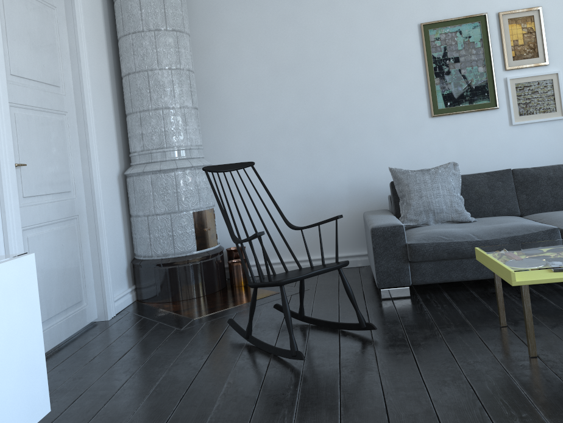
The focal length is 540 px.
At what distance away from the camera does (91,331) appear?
12.0 feet

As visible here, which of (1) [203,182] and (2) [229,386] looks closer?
(2) [229,386]

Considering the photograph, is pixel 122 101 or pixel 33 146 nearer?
pixel 33 146

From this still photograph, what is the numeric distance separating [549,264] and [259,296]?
6815 millimetres

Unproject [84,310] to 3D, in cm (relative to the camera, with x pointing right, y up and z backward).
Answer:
(-134, -66, -373)

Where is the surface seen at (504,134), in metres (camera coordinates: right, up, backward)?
(1.89, 0.65, -4.53)

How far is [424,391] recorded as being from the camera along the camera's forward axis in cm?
223

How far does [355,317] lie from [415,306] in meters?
0.40

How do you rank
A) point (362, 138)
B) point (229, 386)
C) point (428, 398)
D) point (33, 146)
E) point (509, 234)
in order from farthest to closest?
point (362, 138), point (509, 234), point (33, 146), point (229, 386), point (428, 398)

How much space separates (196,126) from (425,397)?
9.55ft

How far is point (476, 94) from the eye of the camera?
451 centimetres

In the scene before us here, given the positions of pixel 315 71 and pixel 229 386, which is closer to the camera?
pixel 229 386

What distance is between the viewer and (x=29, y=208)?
10.3ft

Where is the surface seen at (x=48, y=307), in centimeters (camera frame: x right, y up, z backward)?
(-140, -57, -329)

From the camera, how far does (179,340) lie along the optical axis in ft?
10.7

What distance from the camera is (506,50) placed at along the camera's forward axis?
4443mm

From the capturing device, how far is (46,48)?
135 inches

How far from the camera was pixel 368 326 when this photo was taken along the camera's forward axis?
2.96 metres

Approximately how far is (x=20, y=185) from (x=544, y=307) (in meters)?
3.05

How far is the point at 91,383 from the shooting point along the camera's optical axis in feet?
9.01

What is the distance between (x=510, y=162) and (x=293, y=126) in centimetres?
187

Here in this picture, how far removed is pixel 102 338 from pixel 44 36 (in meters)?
1.99

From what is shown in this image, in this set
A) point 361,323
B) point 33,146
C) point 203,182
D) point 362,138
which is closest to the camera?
point 361,323
